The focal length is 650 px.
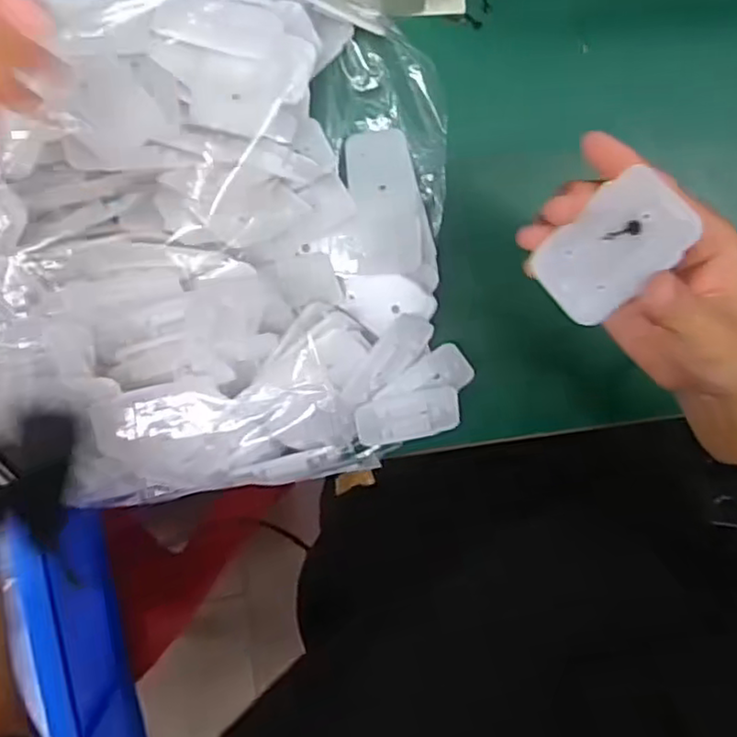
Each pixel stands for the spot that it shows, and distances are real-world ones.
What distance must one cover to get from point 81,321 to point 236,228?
10.0 centimetres

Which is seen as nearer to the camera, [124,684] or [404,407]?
[404,407]

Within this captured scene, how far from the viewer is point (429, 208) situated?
0.441m

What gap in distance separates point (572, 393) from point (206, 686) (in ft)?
3.232

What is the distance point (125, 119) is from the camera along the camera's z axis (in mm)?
368

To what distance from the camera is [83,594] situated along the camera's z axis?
2.304 ft

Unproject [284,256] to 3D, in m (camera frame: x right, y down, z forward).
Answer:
(-0.054, -0.076, 0.434)

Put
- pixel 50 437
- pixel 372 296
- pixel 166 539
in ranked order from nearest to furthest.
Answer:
pixel 50 437
pixel 372 296
pixel 166 539

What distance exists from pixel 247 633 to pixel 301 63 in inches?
43.04

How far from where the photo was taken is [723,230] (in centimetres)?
27.6

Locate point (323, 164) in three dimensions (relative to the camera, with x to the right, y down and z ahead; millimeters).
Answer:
(-30, -138, 428)

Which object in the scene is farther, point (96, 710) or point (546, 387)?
point (96, 710)

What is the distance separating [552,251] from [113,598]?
65.3 centimetres

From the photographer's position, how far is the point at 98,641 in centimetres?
73.5

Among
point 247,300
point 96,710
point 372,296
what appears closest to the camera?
point 247,300

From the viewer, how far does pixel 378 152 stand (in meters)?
0.426

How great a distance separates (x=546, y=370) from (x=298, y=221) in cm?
20.8

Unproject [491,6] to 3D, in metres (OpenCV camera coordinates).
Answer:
(0.085, -0.253, 0.410)

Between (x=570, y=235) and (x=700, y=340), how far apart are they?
7.4cm

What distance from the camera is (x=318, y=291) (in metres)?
0.442

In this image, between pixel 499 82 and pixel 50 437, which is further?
pixel 499 82

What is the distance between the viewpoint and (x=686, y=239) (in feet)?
0.836

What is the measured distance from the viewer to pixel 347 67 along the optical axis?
1.376ft
